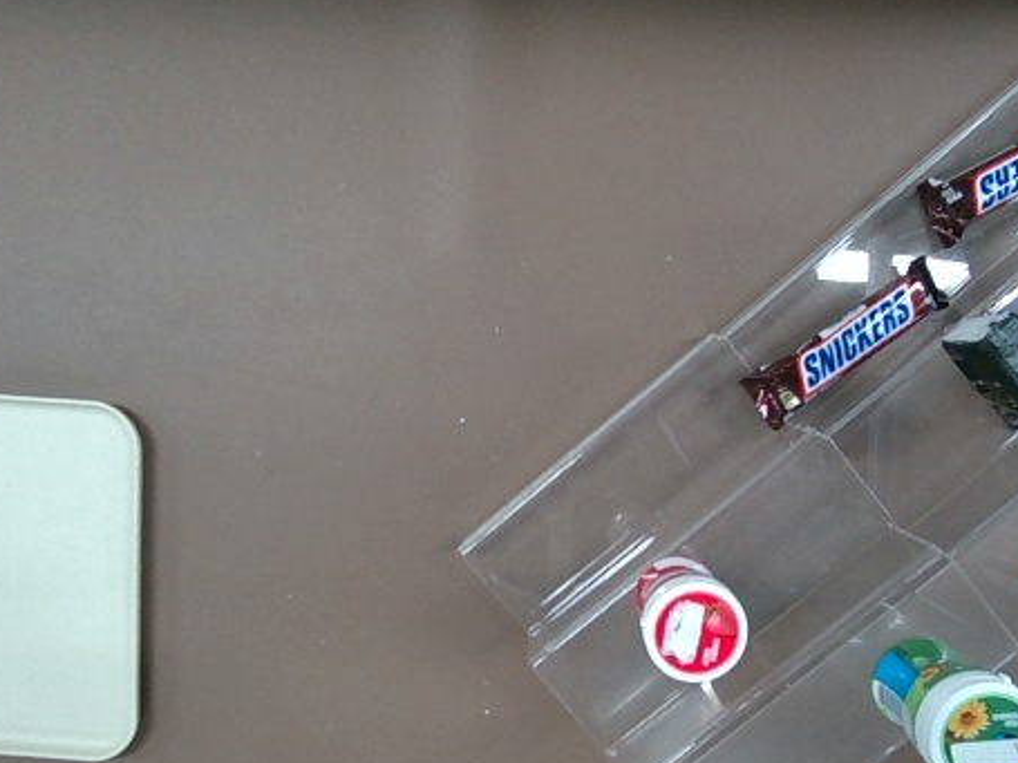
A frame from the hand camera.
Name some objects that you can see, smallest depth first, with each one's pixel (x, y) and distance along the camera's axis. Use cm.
red and white cup: [694, 629]; 40.8 cm
chocolate candy bar: [784, 385]; 52.2 cm

